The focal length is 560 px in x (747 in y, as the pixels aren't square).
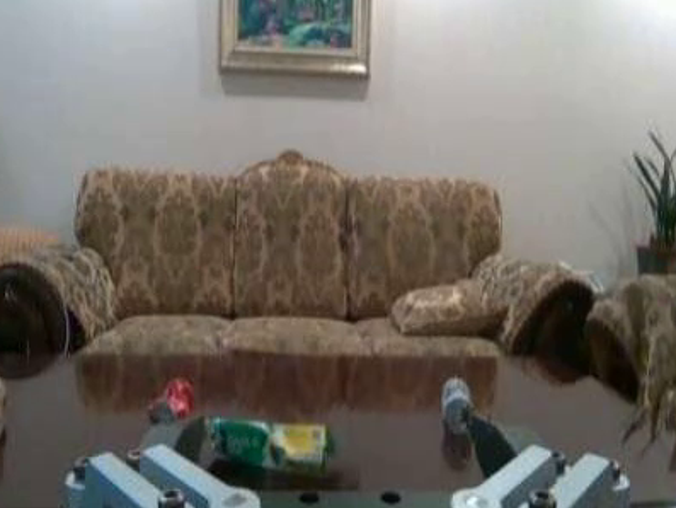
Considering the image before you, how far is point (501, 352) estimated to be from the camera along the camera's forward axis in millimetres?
2093

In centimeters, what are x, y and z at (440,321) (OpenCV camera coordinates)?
(39.5, 19.5, 218.2)

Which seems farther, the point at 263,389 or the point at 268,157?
the point at 268,157

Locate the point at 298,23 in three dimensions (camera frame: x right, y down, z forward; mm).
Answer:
(-209, -907, 2871)

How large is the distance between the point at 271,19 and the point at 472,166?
1215 millimetres

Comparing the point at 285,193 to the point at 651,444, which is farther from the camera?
the point at 285,193

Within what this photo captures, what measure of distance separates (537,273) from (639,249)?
1134 mm

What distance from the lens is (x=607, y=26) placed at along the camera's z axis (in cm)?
306.6

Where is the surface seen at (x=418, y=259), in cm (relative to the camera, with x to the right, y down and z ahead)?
(37.0, 1.9, 261.3)

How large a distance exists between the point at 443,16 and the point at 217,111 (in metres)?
1.256

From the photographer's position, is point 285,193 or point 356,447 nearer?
point 356,447

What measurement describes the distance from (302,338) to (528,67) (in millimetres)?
1802

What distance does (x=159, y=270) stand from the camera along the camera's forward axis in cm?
248.7

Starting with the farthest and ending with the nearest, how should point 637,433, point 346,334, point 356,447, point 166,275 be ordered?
1. point 166,275
2. point 346,334
3. point 637,433
4. point 356,447

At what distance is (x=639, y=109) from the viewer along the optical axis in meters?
3.108

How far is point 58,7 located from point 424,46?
1891mm

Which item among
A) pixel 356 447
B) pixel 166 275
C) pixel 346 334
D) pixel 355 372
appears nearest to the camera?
pixel 356 447

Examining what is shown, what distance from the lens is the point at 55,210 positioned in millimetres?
2743

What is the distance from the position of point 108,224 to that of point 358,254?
1165 mm

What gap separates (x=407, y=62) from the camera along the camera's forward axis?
2.941 m

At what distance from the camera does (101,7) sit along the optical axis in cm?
273.3

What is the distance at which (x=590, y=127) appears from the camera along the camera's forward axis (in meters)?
3.076

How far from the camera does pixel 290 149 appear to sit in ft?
9.489
